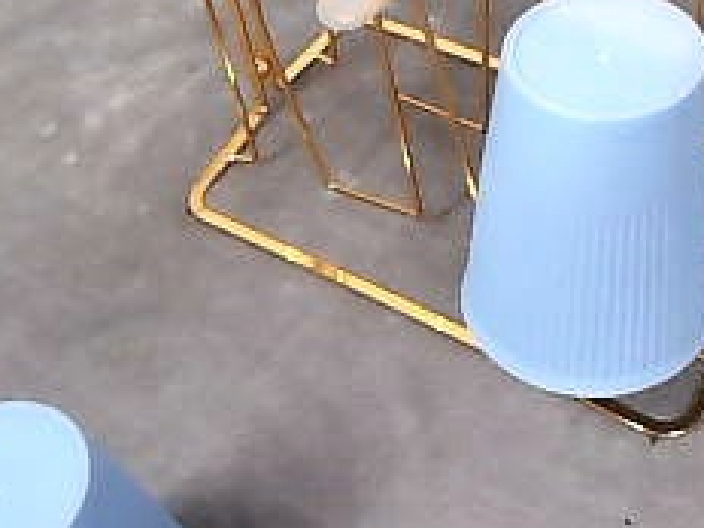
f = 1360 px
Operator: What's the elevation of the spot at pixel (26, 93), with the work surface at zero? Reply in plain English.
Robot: It's 0.000 m up.
